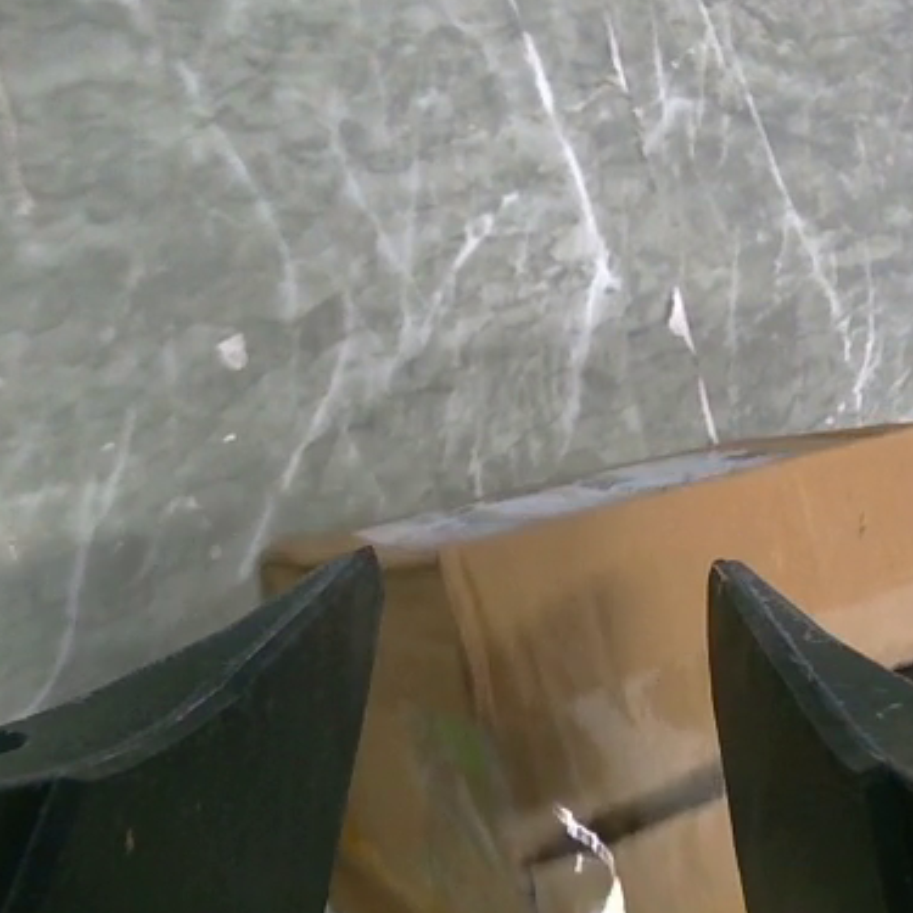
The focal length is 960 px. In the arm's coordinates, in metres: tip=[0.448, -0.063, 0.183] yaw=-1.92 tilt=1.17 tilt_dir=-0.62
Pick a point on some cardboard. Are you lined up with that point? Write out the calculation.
Cardboard: pixel (541, 690)
Spot straight below the gripper: (469, 587)
Offset right in the image ~ 0.015 m
Offset up in the image ~ -0.018 m
Image right, in the arm's axes = (cos(yaw), sin(yaw)) = (cos(-1.92), sin(-1.92)) = (-0.342, -0.940)
Image up, in the arm's axes = (-sin(yaw), cos(yaw)) = (0.940, -0.342)
Move = offset right * image right + offset up * image up = 0.015 * (-0.342, -0.940) + (-0.018) * (0.940, -0.342) = (-0.022, -0.008) m
New position = tip + move = (0.448, -0.063) + (-0.022, -0.008) = (0.426, -0.071) m
Length of the move = sqrt((-0.022)**2 + (-0.008)**2) = 0.023 m
Lined up (within 0.02 m)? 0.023 >= 0.02, so no
